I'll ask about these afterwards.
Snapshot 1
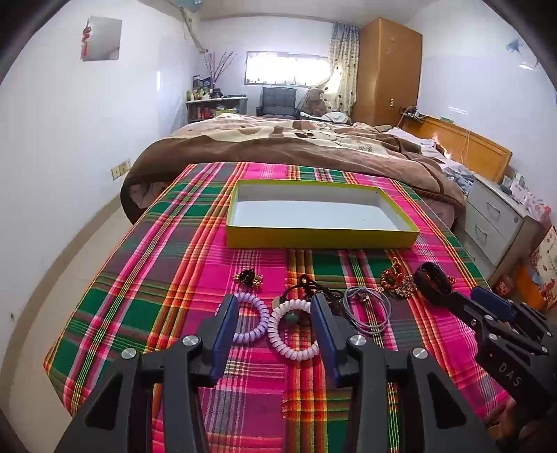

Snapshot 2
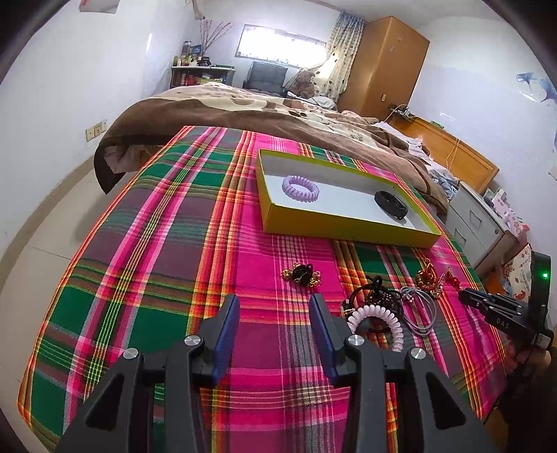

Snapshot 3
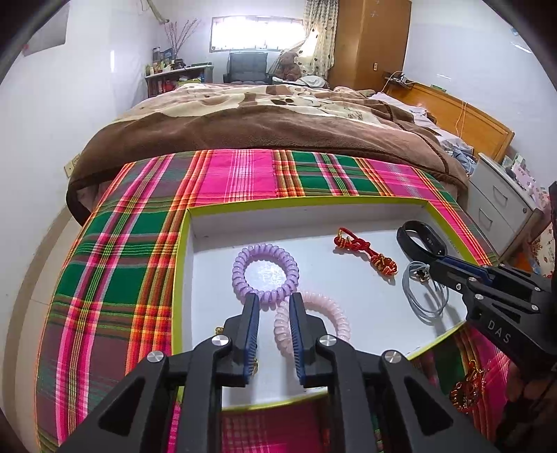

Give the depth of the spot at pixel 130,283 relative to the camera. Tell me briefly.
It's roughly 5.9 inches from the lens.

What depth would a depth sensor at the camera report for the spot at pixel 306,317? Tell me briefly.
The depth is 3.8 inches.

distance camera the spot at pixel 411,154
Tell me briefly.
It's 25.3 inches away.

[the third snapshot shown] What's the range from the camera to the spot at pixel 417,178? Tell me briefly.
Around 13.1 inches.

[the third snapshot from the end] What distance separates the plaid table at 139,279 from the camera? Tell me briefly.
Somewhere near 8.3 inches.

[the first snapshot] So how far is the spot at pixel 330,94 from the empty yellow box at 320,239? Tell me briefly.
Approximately 116.9 inches.

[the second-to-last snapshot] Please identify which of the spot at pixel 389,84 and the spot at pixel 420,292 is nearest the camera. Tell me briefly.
The spot at pixel 420,292 is closest.

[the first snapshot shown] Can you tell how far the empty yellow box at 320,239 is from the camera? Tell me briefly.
Roughly 10.3 inches from the viewpoint.

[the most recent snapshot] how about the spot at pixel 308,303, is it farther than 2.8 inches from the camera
Yep

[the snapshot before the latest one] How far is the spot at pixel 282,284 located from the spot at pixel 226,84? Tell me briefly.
The distance is about 111.5 inches.

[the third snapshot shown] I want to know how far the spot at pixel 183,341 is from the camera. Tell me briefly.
4.3 inches, roughly.

